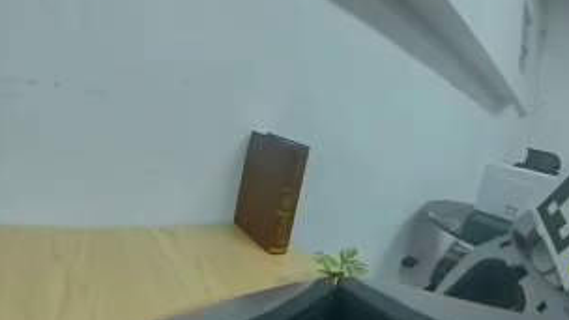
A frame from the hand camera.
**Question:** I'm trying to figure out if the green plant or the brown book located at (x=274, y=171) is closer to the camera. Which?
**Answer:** green plant

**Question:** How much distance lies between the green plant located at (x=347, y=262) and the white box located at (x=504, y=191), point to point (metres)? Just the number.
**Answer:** 0.818

